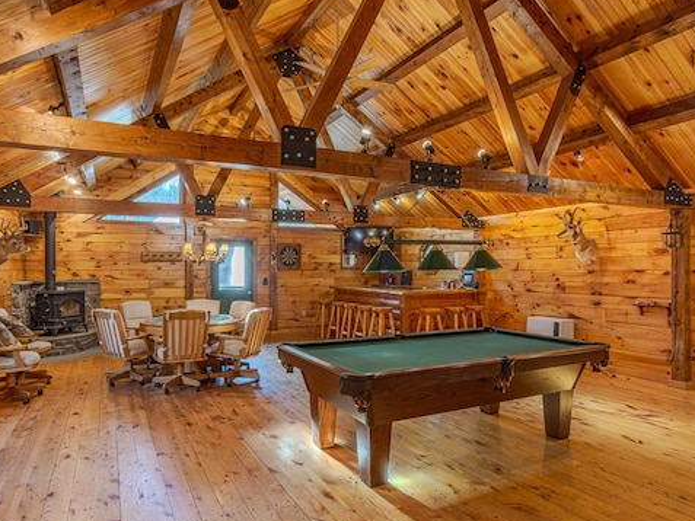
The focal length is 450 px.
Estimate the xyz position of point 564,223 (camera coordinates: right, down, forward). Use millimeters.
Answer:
(3270, -558, 7103)

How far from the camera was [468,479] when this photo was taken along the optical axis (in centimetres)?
327

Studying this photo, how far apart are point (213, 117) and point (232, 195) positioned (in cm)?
176

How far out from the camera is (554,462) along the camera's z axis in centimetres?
359

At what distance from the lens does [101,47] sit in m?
3.74

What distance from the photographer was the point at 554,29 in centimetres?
505

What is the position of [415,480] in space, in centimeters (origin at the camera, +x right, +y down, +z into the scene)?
(48, 158, 322)

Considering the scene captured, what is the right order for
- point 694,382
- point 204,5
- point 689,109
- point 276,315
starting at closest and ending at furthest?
1. point 204,5
2. point 689,109
3. point 694,382
4. point 276,315

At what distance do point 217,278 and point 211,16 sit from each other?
6.32 metres

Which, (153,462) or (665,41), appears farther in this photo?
(665,41)

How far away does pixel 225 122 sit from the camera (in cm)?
932

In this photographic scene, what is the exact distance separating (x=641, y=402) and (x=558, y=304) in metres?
2.51

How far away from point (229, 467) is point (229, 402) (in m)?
1.73

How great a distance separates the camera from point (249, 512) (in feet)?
8.92

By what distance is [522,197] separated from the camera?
26.4 feet

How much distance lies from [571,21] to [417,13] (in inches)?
66.8

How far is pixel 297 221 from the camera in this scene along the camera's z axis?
299 inches

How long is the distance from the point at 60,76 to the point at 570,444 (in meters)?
5.34

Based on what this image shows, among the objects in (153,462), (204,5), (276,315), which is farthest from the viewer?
(276,315)

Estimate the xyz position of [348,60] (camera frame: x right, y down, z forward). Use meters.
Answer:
(0.00, -1.64, 3.73)

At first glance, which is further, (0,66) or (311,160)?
(311,160)

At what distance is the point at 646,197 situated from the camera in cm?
570
